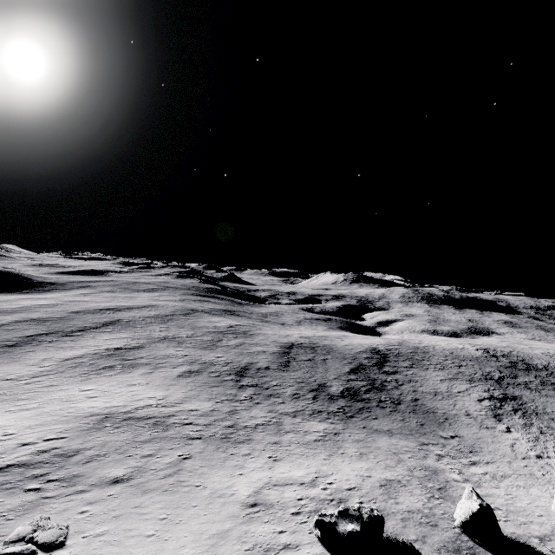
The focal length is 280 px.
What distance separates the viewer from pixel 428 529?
15.5m

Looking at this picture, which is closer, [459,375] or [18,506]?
[18,506]

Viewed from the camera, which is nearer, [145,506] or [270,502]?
[145,506]

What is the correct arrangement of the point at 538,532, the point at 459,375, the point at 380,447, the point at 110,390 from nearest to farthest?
the point at 538,532
the point at 380,447
the point at 110,390
the point at 459,375

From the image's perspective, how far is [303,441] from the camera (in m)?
25.1

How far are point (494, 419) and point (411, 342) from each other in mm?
38515

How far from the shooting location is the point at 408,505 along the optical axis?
58.1ft

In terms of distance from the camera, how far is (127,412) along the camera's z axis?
2545 cm

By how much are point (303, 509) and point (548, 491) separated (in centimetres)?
2184

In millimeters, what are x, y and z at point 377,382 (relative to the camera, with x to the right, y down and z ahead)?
(15678, 16493, 43438)

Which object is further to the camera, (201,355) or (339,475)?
(201,355)

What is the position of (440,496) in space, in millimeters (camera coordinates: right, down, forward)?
(11371, 15313, 19406)

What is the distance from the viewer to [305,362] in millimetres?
48656

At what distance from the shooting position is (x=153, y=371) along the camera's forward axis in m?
38.9

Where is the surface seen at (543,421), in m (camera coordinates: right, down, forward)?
(34.03, 18.49, 35.53)

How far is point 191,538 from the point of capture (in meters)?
12.4

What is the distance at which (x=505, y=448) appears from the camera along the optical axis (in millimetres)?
29406

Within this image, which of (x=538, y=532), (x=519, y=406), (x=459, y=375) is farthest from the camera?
(x=459, y=375)

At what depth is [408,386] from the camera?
142ft

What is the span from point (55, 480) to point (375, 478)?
68.2ft

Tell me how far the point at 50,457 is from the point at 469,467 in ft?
109

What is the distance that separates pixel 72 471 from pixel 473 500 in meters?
23.6

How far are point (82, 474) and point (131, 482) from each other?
307 centimetres
